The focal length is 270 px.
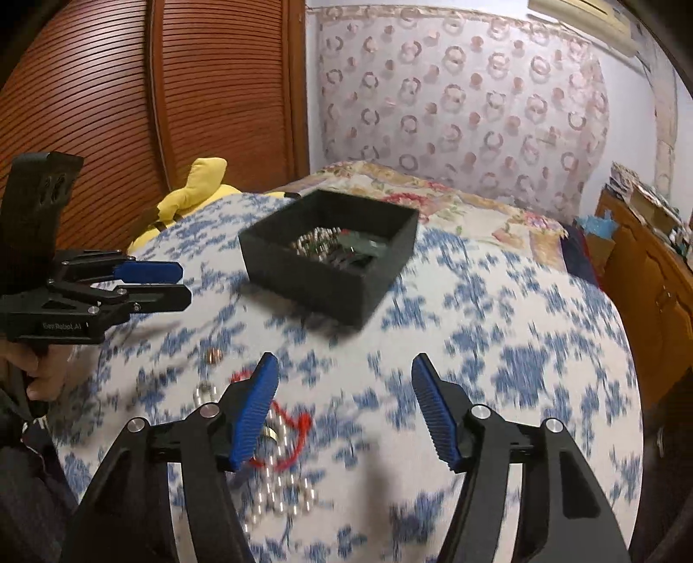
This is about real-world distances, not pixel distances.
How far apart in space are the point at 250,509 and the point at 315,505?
0.039 m

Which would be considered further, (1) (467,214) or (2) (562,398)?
(1) (467,214)

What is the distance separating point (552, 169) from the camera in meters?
1.342

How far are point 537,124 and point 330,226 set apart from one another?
197.9cm

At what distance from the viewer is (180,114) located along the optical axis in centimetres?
64.0

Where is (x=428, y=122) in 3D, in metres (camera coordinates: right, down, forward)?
(0.624, -1.270, 1.633)

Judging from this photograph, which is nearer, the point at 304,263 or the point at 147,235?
the point at 304,263

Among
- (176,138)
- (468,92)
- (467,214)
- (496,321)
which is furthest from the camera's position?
(468,92)

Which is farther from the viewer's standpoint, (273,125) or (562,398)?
(273,125)

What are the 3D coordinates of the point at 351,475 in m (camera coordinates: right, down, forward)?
(0.004, 0.107, 0.130)

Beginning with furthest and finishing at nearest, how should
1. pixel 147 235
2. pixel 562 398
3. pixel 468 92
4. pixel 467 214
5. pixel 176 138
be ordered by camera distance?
pixel 468 92 > pixel 467 214 > pixel 176 138 > pixel 147 235 > pixel 562 398

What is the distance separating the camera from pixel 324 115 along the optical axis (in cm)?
193.8

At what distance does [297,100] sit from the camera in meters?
1.166

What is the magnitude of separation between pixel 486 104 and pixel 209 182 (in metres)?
1.859

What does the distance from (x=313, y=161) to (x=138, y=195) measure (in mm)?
1809

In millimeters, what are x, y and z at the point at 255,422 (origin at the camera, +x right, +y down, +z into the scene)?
(-31, 45, 81)

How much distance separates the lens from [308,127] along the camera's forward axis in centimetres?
197.7

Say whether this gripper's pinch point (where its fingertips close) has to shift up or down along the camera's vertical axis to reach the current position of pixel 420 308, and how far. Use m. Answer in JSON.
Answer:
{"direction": "up", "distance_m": 0.022}

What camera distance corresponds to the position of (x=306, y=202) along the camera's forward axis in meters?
0.292

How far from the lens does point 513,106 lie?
1241mm

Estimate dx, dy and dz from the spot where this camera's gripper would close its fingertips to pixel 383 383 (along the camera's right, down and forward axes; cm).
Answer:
(2.6, 2.7, 4.8)

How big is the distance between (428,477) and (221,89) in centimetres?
121.5

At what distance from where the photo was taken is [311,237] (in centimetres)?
29.9

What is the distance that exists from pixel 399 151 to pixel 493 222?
1222 mm

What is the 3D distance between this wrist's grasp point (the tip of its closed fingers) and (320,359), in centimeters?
6.9

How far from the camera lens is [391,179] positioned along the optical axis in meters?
1.313

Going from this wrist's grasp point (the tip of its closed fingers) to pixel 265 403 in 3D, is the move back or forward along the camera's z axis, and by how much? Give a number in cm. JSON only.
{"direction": "back", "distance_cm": 3.4}
